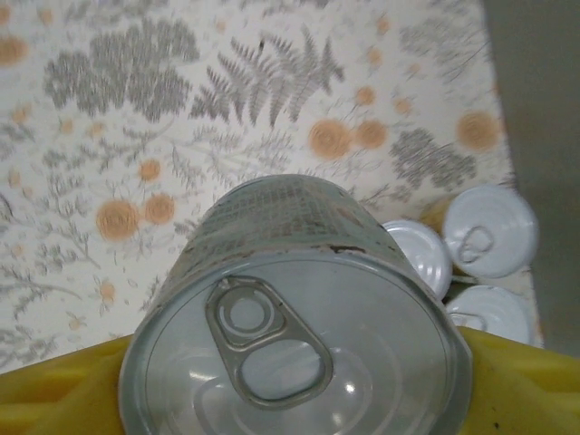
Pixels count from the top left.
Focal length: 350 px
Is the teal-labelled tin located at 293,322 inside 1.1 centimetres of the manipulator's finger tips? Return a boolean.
False
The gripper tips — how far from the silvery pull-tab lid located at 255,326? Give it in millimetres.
29 millimetres
